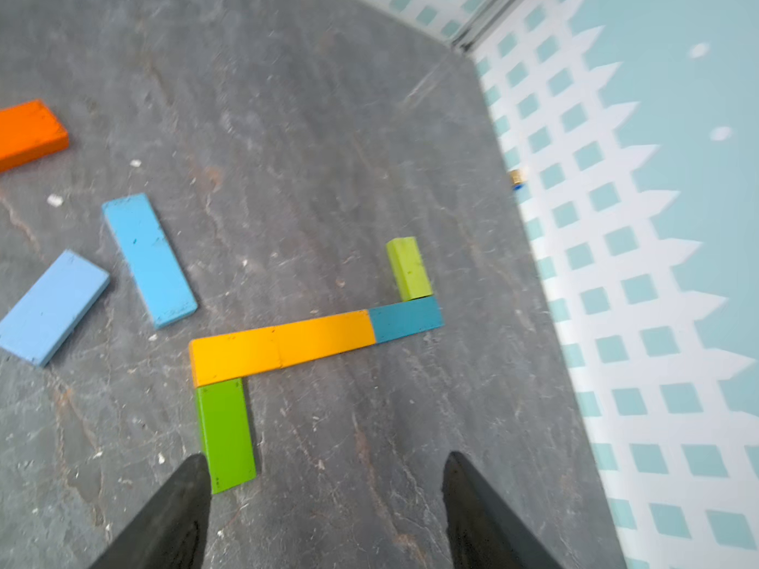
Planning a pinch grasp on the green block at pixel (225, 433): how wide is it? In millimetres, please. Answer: About 31 mm
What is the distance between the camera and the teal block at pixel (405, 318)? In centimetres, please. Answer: About 34.8 cm
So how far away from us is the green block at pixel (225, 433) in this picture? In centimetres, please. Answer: About 23.9 cm
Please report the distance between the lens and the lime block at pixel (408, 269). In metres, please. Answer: About 0.373 m
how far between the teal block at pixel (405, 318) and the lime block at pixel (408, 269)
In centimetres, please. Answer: About 5.1 cm
